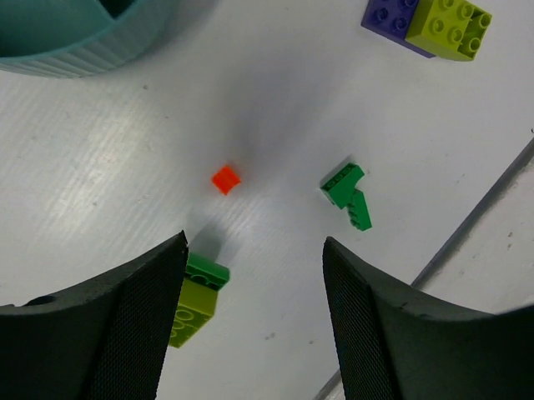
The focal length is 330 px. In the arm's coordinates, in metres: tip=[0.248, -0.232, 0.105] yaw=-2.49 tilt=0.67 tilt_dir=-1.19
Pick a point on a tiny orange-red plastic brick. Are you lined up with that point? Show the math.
Tiny orange-red plastic brick: at (225, 179)
Spot straight below the gripper: (231, 193)
Offset right in the picture ≈ -0.004 m
Offset up in the picture ≈ 0.011 m
Picture right, in the arm's axes = (cos(yaw), sin(yaw)) = (cos(-2.49), sin(-2.49)) = (-0.795, -0.606)
Picture up, in the arm's axes = (-sin(yaw), cos(yaw)) = (0.606, -0.795)
Move = offset right × picture right + offset up × picture up = -0.004 × (-0.795, -0.606) + 0.011 × (0.606, -0.795) = (0.010, -0.006) m
New position = tip + move = (0.248, -0.232) + (0.010, -0.006) = (0.258, -0.238) m
Distance to move = √(0.010² + (-0.006)²) = 0.012 m
Lined up (within 0.02 m)? 0.012 < 0.02, so yes
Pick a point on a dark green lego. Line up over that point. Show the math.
Dark green lego: at (338, 189)
Spot straight below the gripper: (231, 193)
Offset right in the picture ≈ 0.080 m
Offset up in the picture ≈ 0.003 m
Picture right, in the arm's axes = (cos(yaw), sin(yaw)) = (cos(-2.49), sin(-2.49)) = (-0.795, -0.606)
Picture up, in the arm's axes = (-sin(yaw), cos(yaw)) = (0.606, -0.795)
Move = offset right × picture right + offset up × picture up = 0.080 × (-0.795, -0.606) + 0.003 × (0.606, -0.795) = (-0.062, -0.051) m
New position = tip + move = (0.248, -0.232) + (-0.062, -0.051) = (0.186, -0.283) m
Distance to move = √((-0.062)² + (-0.051)²) = 0.080 m
Lined up already (within 0.02 m)? 0.080 ≥ 0.02, so no
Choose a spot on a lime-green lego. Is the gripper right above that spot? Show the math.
Lime-green lego: at (447, 28)
Spot straight below the gripper: (231, 193)
Offset right in the picture ≈ 0.146 m
Offset up in the picture ≈ 0.116 m
Picture right, in the arm's axes = (cos(yaw), sin(yaw)) = (cos(-2.49), sin(-2.49)) = (-0.795, -0.606)
Picture up, in the arm's axes = (-sin(yaw), cos(yaw)) = (0.606, -0.795)
Move = offset right × picture right + offset up × picture up = 0.146 × (-0.795, -0.606) + 0.116 × (0.606, -0.795) = (-0.046, -0.181) m
New position = tip + move = (0.248, -0.232) + (-0.046, -0.181) = (0.202, -0.413) m
Distance to move = √((-0.046)² + (-0.181)²) = 0.187 m
Lined up (within 0.02 m)? 0.187 ≥ 0.02, so no
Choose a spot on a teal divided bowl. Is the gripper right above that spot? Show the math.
Teal divided bowl: at (51, 37)
Spot straight below the gripper: (231, 193)
Offset right in the picture ≈ -0.102 m
Offset up in the picture ≈ 0.099 m
Picture right, in the arm's axes = (cos(yaw), sin(yaw)) = (cos(-2.49), sin(-2.49)) = (-0.795, -0.606)
Picture up, in the arm's axes = (-sin(yaw), cos(yaw)) = (0.606, -0.795)
Move = offset right × picture right + offset up × picture up = -0.102 × (-0.795, -0.606) + 0.099 × (0.606, -0.795) = (0.141, -0.017) m
New position = tip + move = (0.248, -0.232) + (0.141, -0.017) = (0.389, -0.249) m
Distance to move = √(0.141² + (-0.017)²) = 0.142 m
Lined up (within 0.02 m)? 0.142 ≥ 0.02, so no
